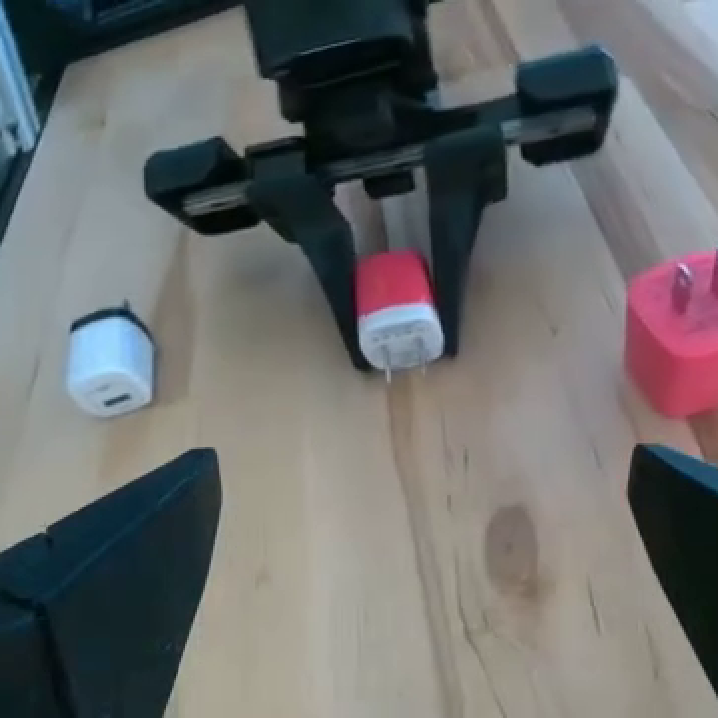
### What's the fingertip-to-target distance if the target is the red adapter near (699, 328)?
12 centimetres

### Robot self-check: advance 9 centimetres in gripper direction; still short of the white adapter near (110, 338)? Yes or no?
Yes

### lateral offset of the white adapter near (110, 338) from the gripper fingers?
Left: 12 centimetres

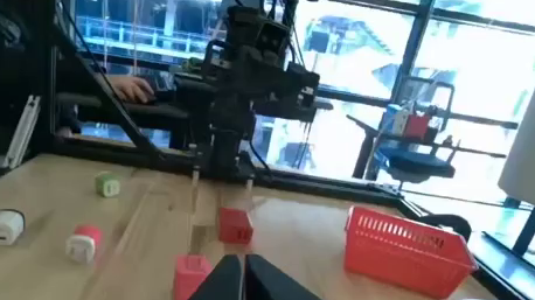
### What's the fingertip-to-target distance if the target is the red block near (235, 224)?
41 centimetres

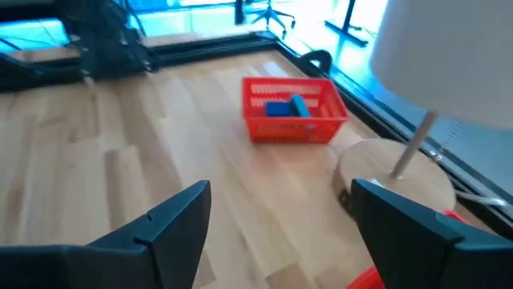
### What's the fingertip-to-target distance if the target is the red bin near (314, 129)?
28 centimetres

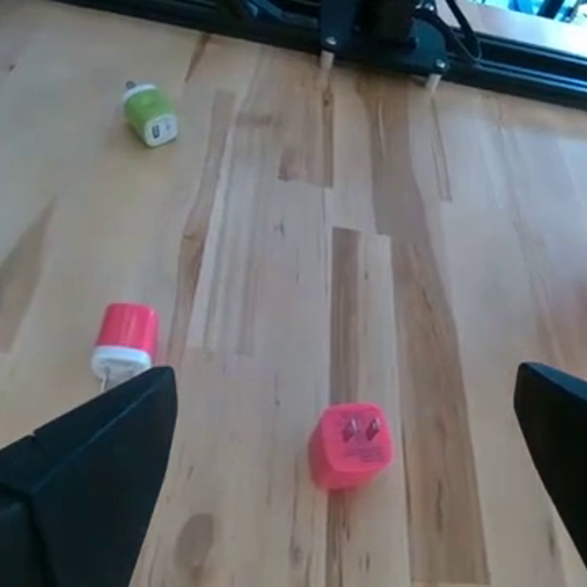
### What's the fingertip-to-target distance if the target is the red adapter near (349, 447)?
16 centimetres

